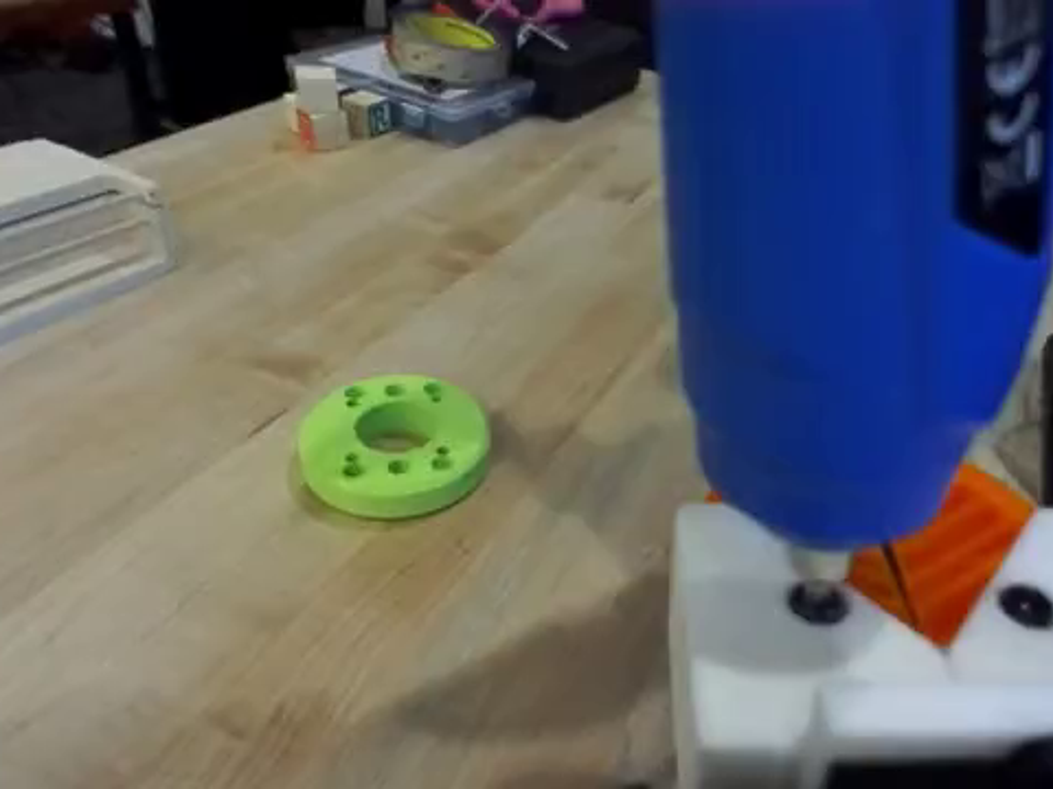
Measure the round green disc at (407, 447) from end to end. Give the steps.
Physical span ≈ 8.5 cm
Edge pixels: (297, 447), (488, 447)
Apparent span = 488 - 297 = 191 px
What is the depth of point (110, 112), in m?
2.707
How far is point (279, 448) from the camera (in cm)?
38.7
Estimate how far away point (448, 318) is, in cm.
49.6
